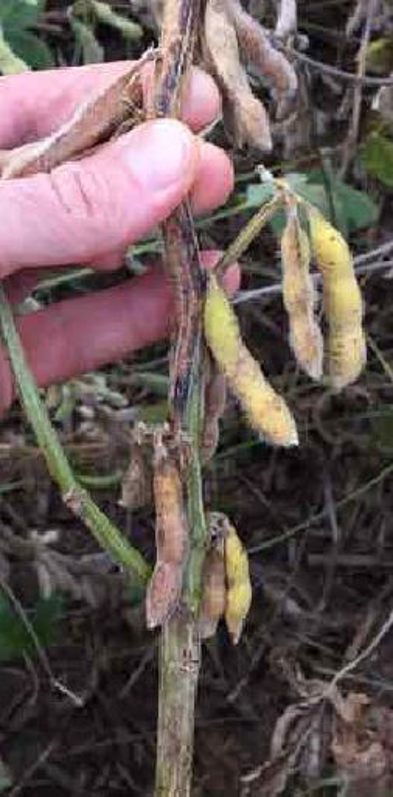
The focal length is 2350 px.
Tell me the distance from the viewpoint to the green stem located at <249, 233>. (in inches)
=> ~23.2 inches
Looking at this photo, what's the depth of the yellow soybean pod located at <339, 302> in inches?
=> ~23.4 inches
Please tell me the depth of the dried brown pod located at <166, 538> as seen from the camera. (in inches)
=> ~23.6 inches
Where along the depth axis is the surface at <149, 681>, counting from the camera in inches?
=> ~35.0 inches
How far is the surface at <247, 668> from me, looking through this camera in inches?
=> ~34.9 inches
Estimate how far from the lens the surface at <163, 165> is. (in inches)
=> ~23.8 inches
